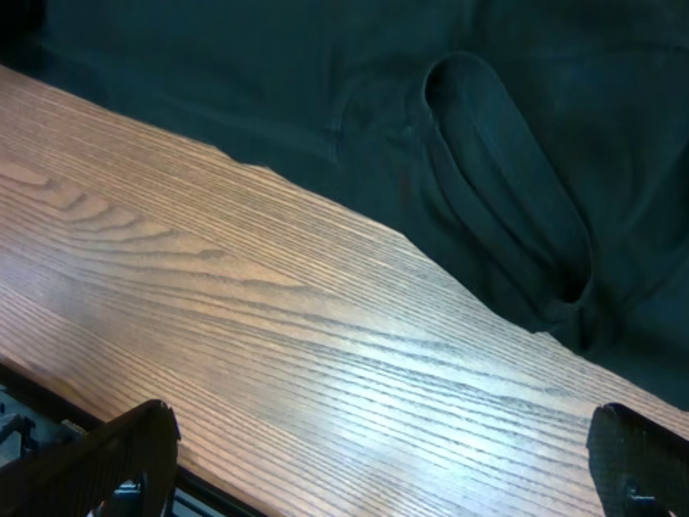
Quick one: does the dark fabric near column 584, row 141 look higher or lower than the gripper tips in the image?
higher

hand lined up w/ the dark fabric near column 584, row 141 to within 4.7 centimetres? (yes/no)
no

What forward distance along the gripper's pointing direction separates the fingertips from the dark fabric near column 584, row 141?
0.188 metres

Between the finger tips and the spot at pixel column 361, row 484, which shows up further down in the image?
the spot at pixel column 361, row 484

